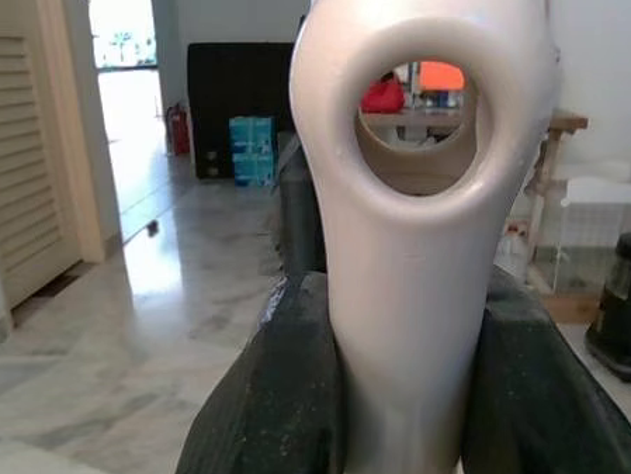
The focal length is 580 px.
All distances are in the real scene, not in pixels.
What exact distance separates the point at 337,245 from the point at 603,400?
0.117 feet

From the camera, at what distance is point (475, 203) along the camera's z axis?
0.06 m

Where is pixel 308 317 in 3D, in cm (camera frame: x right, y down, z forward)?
(-0.1, 1.0, 7.2)

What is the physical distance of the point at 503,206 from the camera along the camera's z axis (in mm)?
65

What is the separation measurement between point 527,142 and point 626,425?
0.112ft

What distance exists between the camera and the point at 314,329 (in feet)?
0.23

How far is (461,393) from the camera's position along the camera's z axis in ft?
0.25

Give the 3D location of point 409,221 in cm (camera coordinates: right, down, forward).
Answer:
(1.0, -0.2, 6.2)

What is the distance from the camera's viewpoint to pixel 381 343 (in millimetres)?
70

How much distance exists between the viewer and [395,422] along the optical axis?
0.07 metres

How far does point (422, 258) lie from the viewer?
2.52 inches

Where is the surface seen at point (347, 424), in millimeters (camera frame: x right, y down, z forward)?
(4, 26, 78)

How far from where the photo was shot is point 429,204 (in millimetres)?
62

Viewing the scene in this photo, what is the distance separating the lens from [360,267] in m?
0.07
